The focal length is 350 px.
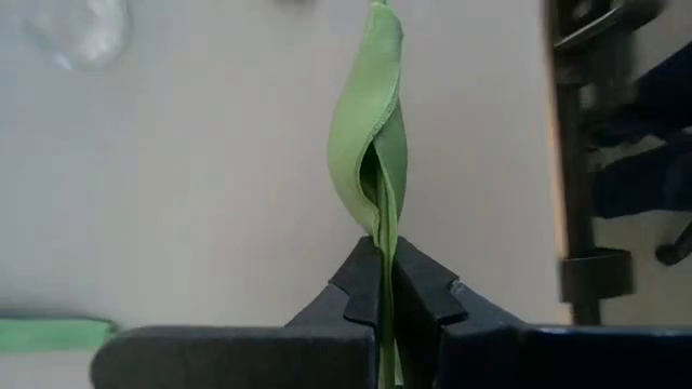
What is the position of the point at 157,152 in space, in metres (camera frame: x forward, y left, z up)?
(0.190, 0.105, 0.025)

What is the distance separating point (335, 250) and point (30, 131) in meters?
0.18

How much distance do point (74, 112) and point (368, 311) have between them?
20.8 cm

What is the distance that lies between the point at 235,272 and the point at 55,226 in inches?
3.86

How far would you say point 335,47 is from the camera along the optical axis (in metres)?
0.20

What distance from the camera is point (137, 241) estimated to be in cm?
18.7

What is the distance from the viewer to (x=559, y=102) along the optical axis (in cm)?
20.8

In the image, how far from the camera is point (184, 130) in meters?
0.19

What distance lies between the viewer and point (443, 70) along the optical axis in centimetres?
20.4

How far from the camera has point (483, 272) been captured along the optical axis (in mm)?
200

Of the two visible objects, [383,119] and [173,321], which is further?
[173,321]

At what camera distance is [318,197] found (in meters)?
0.20

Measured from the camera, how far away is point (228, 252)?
0.19 metres

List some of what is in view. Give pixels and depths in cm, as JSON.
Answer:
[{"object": "folded green leaf", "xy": [372, 141], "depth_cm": 8.9}]

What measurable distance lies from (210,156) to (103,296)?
9.4 cm

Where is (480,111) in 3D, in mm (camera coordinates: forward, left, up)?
(204, -77, 51)

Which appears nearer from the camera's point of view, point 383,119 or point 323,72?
point 383,119

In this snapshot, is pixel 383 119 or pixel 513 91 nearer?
pixel 383 119
